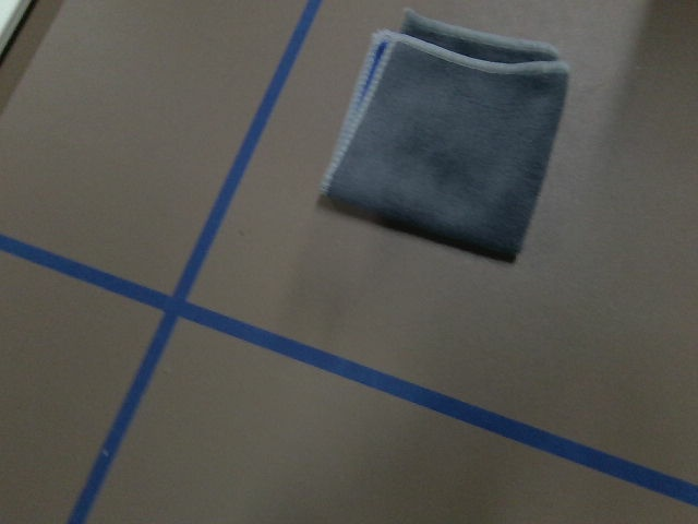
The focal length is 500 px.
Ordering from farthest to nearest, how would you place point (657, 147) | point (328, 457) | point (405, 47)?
1. point (405, 47)
2. point (657, 147)
3. point (328, 457)

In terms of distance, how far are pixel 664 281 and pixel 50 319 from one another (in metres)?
0.37

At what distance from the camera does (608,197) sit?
0.977 ft

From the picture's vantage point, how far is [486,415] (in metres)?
0.28

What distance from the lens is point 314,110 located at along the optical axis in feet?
1.09

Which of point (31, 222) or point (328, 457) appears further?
point (31, 222)

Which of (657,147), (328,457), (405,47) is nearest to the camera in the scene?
(328,457)

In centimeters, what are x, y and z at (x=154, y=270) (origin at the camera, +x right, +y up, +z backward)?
(-12.3, -0.6, -31.6)

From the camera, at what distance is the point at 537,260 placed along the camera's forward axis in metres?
0.29

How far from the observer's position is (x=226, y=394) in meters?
0.29

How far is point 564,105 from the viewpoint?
311mm

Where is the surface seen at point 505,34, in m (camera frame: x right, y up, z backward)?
(0.102, 0.148, -0.330)

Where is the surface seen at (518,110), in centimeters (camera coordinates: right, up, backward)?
(10.3, 9.2, -30.9)

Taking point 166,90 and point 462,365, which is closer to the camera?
point 462,365

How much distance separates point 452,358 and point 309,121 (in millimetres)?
174

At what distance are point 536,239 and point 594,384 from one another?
86mm

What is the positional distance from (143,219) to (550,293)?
254 mm

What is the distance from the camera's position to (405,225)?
0.31 meters

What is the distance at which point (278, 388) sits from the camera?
292 mm

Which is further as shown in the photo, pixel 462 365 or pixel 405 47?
pixel 405 47

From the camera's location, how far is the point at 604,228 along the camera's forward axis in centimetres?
29.4

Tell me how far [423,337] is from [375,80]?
0.17 m

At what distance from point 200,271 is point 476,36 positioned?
0.23m
